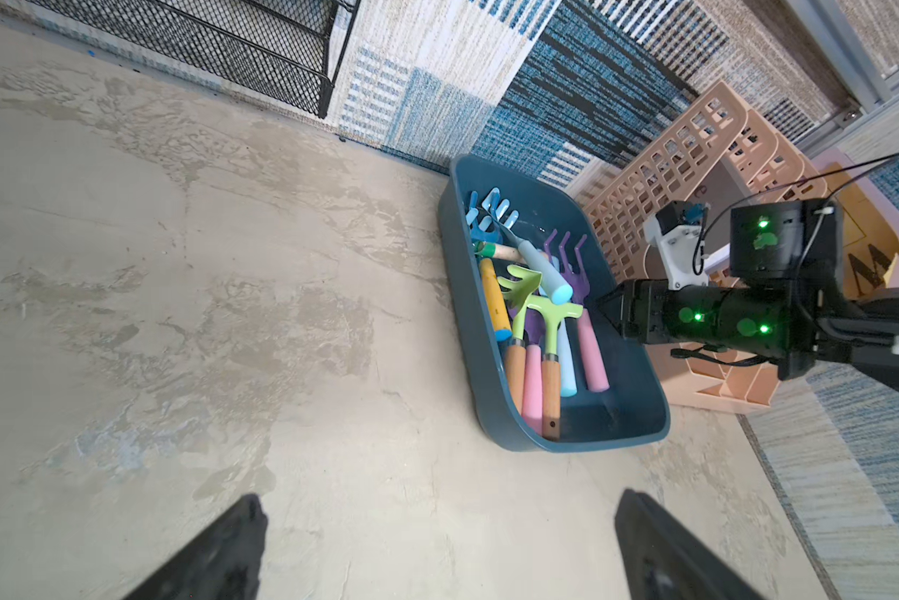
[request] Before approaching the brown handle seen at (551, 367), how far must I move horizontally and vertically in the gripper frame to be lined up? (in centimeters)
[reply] Move the gripper 11.8 cm to the right and 15.8 cm down.
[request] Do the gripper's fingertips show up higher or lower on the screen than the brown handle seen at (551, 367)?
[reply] The gripper's fingertips are lower in the picture.
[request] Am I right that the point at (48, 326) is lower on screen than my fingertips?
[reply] No.
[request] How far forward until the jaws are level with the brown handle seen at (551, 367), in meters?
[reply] The brown handle seen at (551, 367): 0.281 m.
